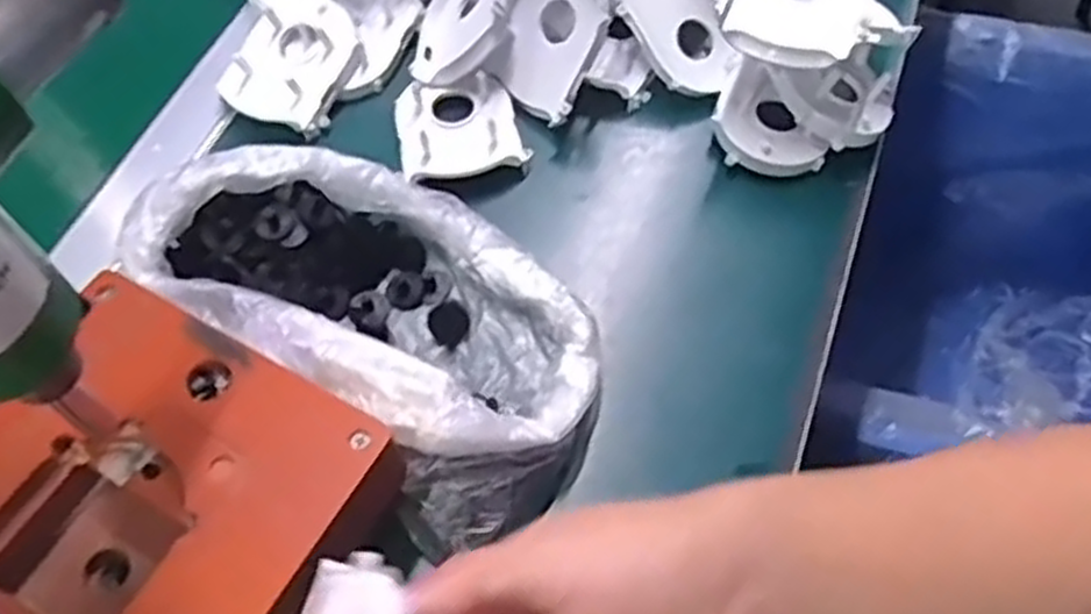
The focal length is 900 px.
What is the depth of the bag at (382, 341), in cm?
41.8
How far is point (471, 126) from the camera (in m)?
0.479
